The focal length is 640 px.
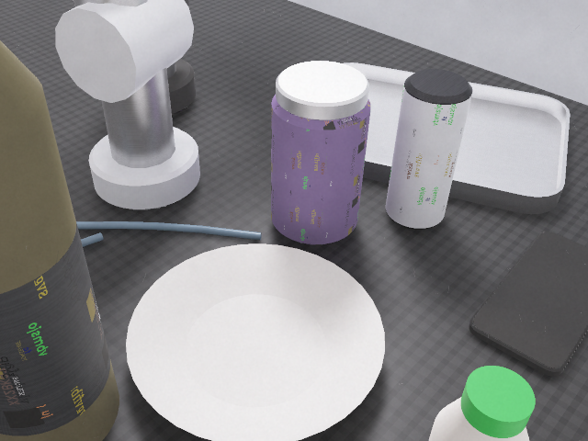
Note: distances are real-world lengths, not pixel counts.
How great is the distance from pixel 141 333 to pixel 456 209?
1.028 feet

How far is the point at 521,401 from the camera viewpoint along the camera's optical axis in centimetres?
29.1

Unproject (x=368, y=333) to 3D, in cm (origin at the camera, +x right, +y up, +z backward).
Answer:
(5.3, -8.1, -46.2)

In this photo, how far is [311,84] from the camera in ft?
1.608

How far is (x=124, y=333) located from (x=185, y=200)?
0.165 metres

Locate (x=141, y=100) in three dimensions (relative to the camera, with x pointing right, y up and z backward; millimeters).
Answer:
(-130, 102, -539)

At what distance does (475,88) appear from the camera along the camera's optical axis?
75.2cm

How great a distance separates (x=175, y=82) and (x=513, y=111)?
1.253 feet

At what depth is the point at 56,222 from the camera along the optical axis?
30.5cm

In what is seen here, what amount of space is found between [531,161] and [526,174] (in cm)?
2.5

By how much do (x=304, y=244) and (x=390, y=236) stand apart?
77mm

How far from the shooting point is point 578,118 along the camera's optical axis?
73.6 centimetres

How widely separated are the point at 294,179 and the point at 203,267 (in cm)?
10.1

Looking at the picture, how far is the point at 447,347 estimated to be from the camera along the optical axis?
478 mm

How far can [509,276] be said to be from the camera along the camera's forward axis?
0.526 m

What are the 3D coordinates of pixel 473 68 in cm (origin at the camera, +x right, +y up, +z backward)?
(22.7, 19.3, -82.5)

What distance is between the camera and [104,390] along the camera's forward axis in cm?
39.5

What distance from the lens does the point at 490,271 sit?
541 millimetres
